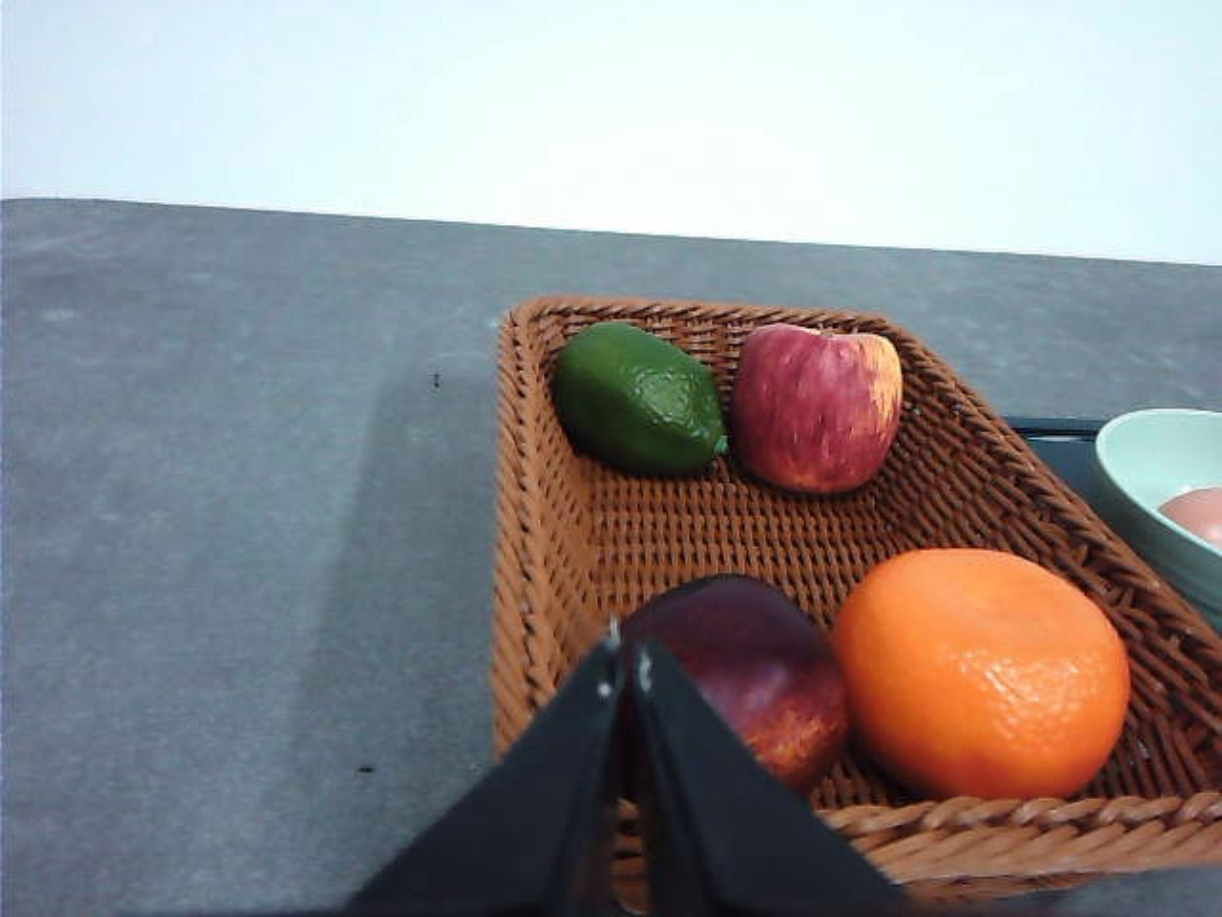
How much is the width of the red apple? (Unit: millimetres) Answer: 68 millimetres.
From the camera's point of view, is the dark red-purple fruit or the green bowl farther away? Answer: The green bowl.
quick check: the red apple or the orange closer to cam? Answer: The orange.
